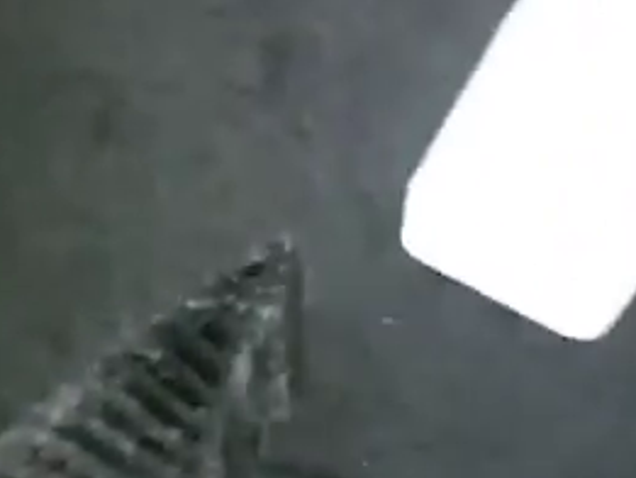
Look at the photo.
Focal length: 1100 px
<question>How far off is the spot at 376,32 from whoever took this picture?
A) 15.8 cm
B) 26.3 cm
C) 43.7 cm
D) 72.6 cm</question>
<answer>A</answer>
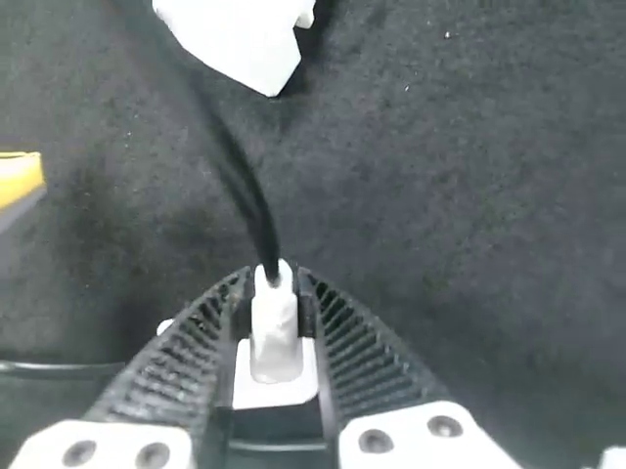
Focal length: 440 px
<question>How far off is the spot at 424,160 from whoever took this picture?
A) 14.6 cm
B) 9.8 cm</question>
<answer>A</answer>
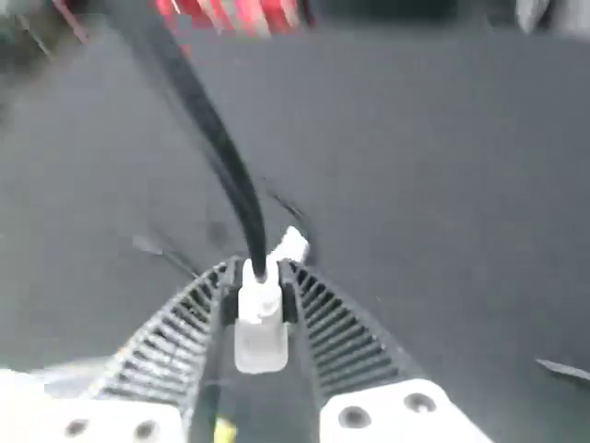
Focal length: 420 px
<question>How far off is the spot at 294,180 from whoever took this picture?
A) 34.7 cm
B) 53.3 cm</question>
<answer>A</answer>
